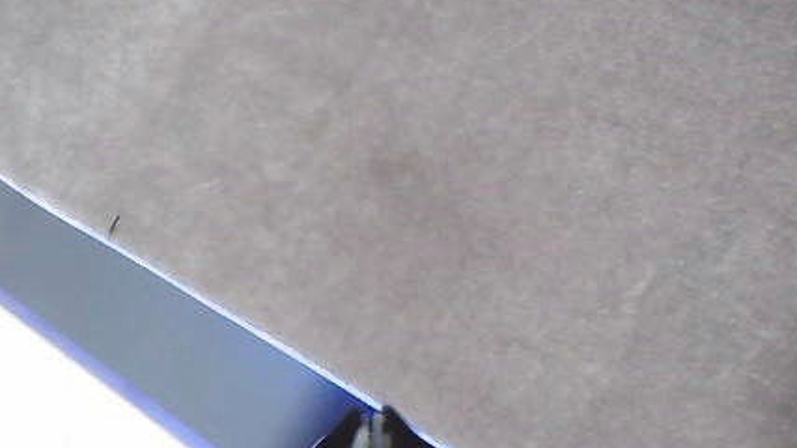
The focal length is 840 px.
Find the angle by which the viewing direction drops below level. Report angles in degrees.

About 63 deg.

